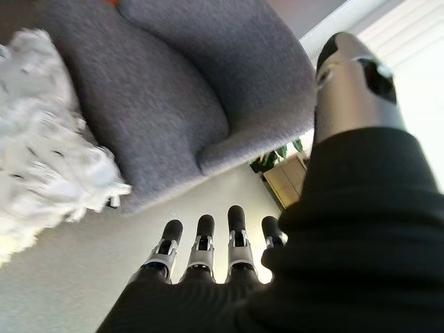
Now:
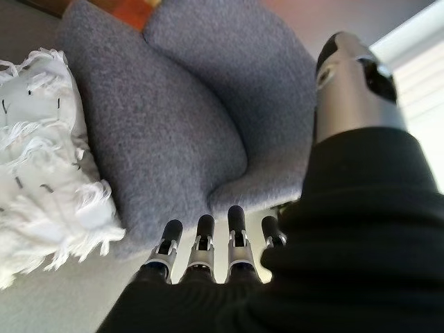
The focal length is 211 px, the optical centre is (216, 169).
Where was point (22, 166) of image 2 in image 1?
[31, 136]
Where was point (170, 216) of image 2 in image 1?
[166, 173]
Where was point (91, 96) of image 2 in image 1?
[78, 71]
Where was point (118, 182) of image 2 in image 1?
[116, 146]
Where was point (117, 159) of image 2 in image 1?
[112, 127]
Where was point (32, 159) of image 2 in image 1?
[40, 130]
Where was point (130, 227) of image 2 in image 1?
[133, 184]
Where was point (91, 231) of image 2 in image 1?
[102, 187]
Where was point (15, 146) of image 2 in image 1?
[20, 120]
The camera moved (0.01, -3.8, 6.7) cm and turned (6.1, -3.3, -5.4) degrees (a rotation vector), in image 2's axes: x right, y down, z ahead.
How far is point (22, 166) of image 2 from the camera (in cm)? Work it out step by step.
Match in image 1: (31, 136)
Lens distortion: small
Without the rotation = (31, 136) rotated by (-6.1, 3.3, 5.4) degrees = (57, 144)
Disparity in x = 57 - 22 = 35 px
Pixels from centre = 57 - 216 = -159 px
Depth = (focal length * move right - pixels from centre * move ahead) / disparity = (211 * 0.01 - (-159) * 6.7) / 35 = (2.11 - (-1065.3)) / 35 = 1067.41 / 35 = 30.5 cm
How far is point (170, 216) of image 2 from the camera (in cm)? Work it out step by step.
Match in image 1: (166, 173)
Lens distortion: small
Without the rotation = (166, 173) rotated by (-6.1, 3.3, 5.4) degrees = (177, 191)
Disparity in y = 191 - 216 = -25 px
Pixels from centre = 191 - 169 = 22 px
Depth = (focal length * move down - pixels from centre * move ahead) / disparity = (211 * (-3.8) - 22 * 6.7) / (-25) = (-801.8 - 147.4) / (-25) = -949.2 / (-25) = 38.0 cm
